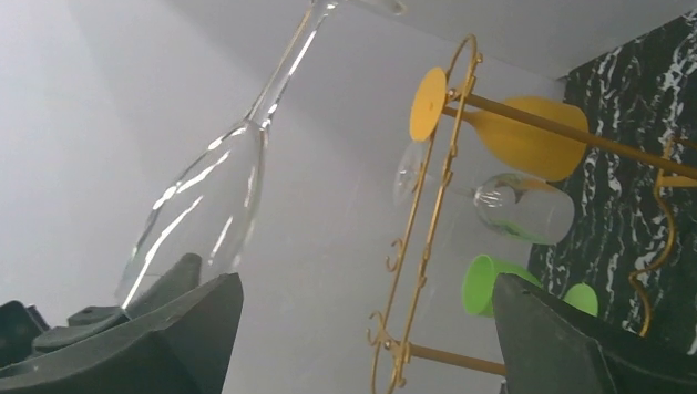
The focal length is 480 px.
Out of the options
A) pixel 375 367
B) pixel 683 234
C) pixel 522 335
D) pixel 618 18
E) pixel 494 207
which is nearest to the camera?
pixel 522 335

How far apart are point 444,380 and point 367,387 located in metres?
0.145

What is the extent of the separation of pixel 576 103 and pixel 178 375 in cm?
85.6

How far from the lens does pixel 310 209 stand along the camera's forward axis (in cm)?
82.5

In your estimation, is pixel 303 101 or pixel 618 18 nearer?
pixel 618 18

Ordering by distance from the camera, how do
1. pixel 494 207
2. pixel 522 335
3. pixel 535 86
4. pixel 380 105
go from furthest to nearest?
pixel 535 86 > pixel 380 105 > pixel 494 207 > pixel 522 335

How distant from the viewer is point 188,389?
0.105 meters

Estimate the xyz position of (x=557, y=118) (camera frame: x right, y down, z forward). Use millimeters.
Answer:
(211, -79, 477)

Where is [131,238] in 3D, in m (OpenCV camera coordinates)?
(-0.343, 0.067, 0.773)

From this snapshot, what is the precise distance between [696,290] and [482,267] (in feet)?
0.807

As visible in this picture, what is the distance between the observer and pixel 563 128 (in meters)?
0.437

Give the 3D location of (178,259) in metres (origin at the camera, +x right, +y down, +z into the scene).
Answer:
(-0.102, 0.038, 0.293)

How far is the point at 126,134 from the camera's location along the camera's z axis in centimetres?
78.1

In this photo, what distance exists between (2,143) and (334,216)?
0.516m

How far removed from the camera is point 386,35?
2.847ft

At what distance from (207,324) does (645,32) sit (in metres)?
0.790

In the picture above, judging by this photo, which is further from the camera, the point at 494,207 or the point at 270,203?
the point at 270,203

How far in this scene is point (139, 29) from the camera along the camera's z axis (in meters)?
0.794

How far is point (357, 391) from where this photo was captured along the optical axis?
2.696 ft

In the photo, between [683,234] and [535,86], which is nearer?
[683,234]

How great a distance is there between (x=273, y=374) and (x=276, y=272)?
17.1 cm

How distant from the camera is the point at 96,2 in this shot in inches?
30.91

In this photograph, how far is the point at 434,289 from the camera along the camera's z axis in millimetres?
858
